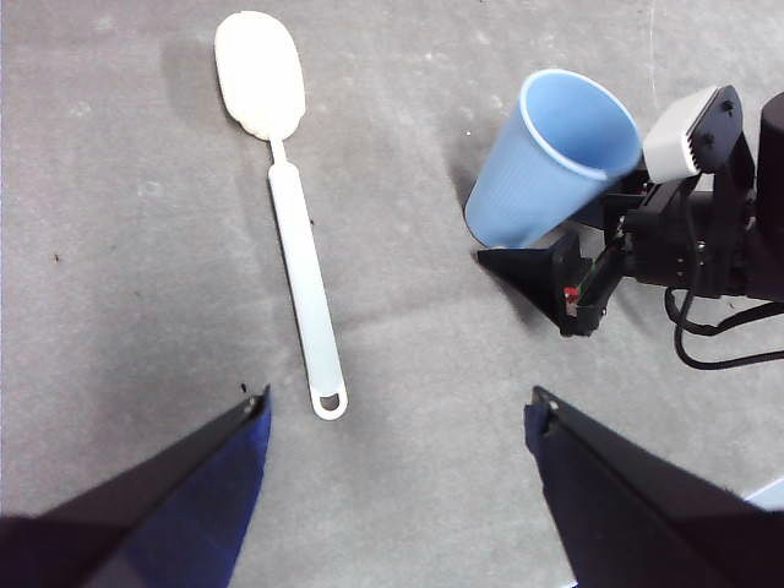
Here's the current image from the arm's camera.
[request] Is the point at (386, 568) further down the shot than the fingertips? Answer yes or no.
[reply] Yes.
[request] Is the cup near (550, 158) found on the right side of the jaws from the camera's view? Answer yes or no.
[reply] Yes
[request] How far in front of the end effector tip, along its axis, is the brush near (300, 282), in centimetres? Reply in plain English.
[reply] Moving straight along its axis, the tool tip reaches the level of the brush near (300, 282) after 19.0 centimetres.
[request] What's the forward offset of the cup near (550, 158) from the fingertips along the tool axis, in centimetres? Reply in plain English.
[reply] The fingertips would draw level with the cup near (550, 158) after a forward move of 20.3 centimetres.
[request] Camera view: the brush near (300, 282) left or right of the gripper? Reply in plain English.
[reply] To reach the brush near (300, 282), the hand has to go left.
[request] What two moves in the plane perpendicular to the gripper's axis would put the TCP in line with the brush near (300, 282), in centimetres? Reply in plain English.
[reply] Aligning the claw with the brush near (300, 282) in the gripper's frame takes 5.8 centimetres left and 3.4 centimetres down.
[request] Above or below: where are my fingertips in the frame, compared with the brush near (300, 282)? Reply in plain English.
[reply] In the frame, the fingertips are below the brush near (300, 282).
